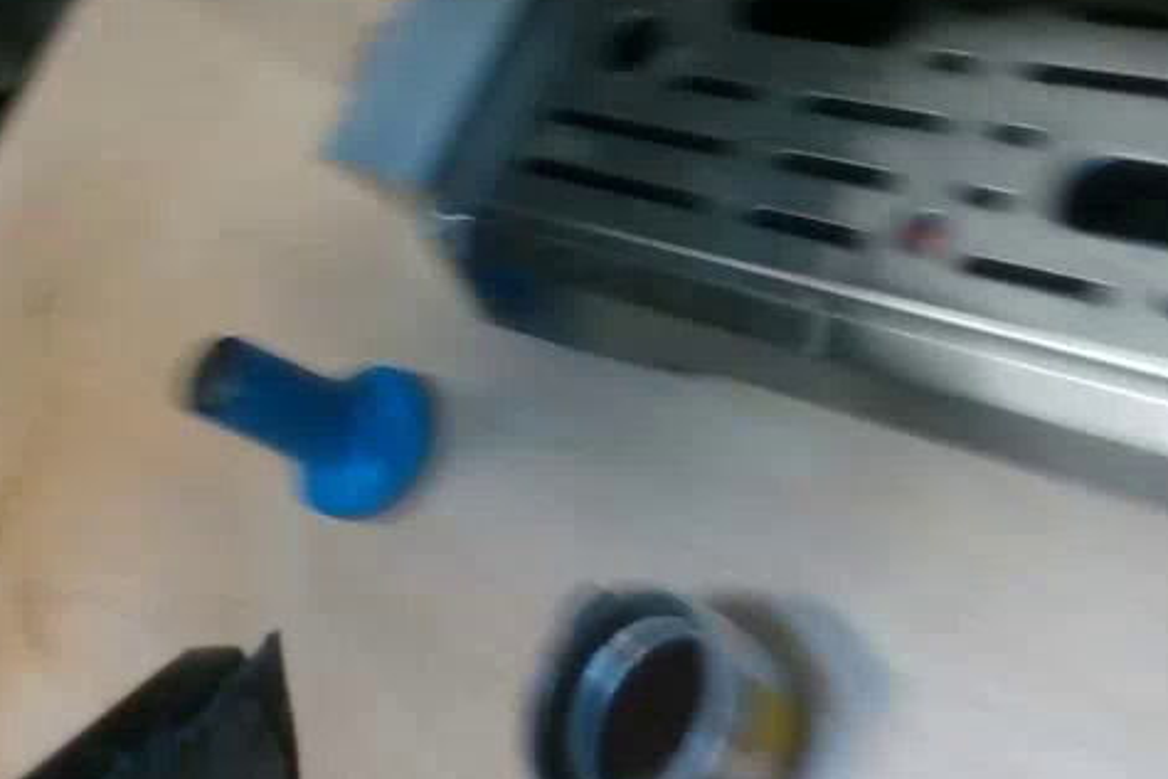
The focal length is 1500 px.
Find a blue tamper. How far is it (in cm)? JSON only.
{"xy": [324, 420], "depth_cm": 45.4}
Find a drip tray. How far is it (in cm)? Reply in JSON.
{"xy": [1063, 85], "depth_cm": 33.6}
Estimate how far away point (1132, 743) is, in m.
0.332
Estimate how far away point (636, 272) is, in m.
0.383
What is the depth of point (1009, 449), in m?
0.338
